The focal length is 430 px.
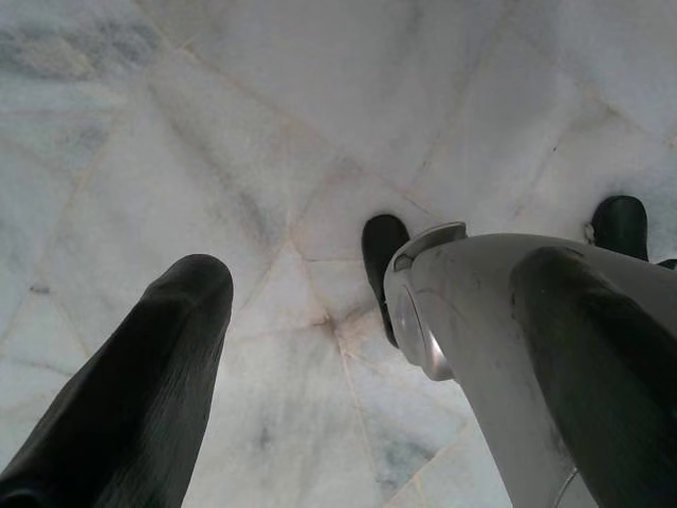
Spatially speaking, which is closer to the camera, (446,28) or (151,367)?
(151,367)

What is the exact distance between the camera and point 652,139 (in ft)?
1.838

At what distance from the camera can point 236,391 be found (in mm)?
632

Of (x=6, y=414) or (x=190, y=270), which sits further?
(x=6, y=414)

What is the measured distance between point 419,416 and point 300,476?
0.659 ft

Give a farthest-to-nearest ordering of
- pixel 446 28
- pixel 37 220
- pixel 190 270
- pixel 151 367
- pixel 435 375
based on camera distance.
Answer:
pixel 37 220 > pixel 446 28 > pixel 435 375 > pixel 190 270 > pixel 151 367

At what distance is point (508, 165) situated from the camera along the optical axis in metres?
0.571

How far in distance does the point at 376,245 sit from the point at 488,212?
0.158 metres

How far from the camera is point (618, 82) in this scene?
21.74 inches

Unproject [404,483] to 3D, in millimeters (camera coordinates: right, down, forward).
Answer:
(91, 340, 636)

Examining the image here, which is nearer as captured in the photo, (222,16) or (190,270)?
(190,270)

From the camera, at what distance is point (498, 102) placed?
560 millimetres

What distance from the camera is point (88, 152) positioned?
0.593 m

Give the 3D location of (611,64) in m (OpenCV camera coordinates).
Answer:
(0.345, -0.243, 0.549)

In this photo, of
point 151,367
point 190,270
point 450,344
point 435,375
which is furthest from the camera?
point 435,375

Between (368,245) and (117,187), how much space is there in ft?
1.173

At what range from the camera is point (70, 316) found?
628mm

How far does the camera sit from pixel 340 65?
1.838 feet

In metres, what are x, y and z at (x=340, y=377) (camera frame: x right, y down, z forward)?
(-0.004, 0.178, 0.619)

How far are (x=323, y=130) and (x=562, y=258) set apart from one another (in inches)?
20.19

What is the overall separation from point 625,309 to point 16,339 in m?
0.790

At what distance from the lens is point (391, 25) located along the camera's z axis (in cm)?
55.1

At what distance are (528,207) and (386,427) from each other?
367 mm
